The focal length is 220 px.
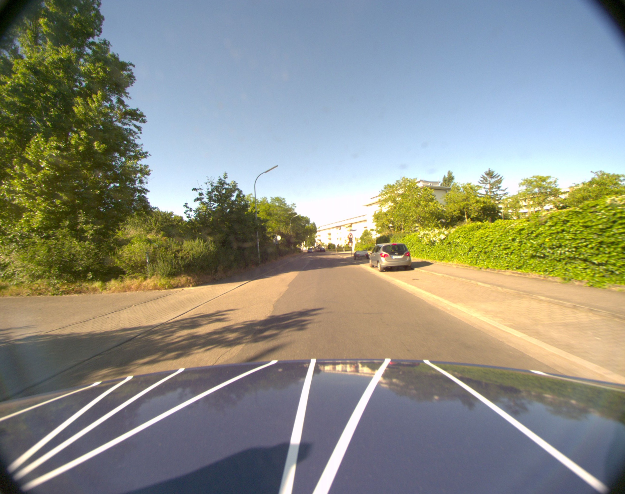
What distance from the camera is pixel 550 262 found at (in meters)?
6.70

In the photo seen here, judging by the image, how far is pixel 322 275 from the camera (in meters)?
12.1

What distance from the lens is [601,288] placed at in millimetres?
5376

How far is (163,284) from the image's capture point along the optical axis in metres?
9.47

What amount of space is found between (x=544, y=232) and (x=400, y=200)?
40245 millimetres

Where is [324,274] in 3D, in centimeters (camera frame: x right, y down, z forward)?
(58, 142, 1235)

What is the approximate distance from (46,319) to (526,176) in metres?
68.0

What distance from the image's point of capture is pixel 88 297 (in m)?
9.01

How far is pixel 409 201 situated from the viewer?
1521 inches

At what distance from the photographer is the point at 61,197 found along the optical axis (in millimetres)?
9606

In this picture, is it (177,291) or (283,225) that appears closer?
(177,291)

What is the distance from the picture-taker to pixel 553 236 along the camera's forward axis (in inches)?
253

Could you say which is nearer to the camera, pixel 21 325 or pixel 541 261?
pixel 21 325

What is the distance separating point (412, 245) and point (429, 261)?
3507 millimetres

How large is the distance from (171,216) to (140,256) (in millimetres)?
57346

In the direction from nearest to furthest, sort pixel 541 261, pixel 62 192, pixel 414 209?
1. pixel 541 261
2. pixel 62 192
3. pixel 414 209

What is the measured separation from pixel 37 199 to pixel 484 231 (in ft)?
66.8

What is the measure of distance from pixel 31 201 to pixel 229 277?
9.13 metres

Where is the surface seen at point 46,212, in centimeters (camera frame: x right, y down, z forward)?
(-1141, -158, 938)

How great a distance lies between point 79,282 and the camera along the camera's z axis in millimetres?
9889

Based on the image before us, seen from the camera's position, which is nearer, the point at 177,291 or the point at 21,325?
the point at 21,325

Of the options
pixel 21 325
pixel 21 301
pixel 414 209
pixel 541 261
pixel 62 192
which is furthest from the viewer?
pixel 414 209

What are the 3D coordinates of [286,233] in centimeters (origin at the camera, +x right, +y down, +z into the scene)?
(-526, -303, 4158)
